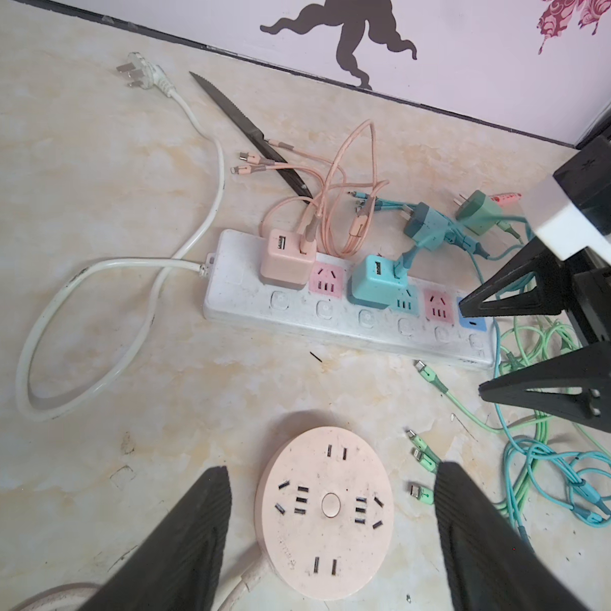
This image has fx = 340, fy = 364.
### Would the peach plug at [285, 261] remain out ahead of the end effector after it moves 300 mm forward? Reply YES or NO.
NO

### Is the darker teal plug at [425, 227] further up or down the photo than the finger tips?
up

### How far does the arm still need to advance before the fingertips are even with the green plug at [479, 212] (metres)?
0.393 m

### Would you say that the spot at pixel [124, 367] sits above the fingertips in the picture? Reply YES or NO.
YES

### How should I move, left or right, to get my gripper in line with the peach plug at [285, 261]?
left

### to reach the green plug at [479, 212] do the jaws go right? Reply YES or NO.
YES

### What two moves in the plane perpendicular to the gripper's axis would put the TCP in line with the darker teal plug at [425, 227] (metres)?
right 0.118 m, then down 0.033 m

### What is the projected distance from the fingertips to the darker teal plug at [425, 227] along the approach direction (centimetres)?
34.2 cm

